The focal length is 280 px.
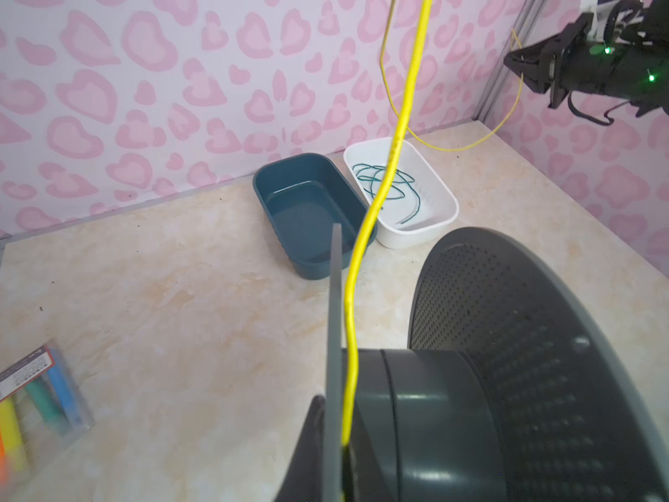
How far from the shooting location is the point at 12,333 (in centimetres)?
40.7

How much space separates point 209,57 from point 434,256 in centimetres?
50.2

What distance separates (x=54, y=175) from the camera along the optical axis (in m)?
0.482

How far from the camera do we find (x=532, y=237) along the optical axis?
578 millimetres

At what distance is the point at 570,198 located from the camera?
652mm

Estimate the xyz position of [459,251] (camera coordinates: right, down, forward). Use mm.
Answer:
(61, 0, 139)

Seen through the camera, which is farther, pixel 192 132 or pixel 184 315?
pixel 192 132

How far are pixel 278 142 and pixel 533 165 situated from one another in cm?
63.4

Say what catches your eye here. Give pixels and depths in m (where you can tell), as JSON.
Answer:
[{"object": "marker pack", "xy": [27, 404], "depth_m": 0.350}, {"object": "yellow wire", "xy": [351, 346]}]

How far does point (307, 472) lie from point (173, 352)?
425 millimetres

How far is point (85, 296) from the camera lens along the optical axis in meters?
0.446

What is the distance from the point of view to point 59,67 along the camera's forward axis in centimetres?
39.3

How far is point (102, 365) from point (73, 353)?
0.164 feet

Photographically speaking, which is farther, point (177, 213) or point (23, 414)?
point (177, 213)

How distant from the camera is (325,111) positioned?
62.3cm

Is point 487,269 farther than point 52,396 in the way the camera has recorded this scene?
No

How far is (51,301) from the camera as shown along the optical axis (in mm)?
437

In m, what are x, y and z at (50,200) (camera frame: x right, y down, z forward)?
(-0.518, -0.087, 0.506)
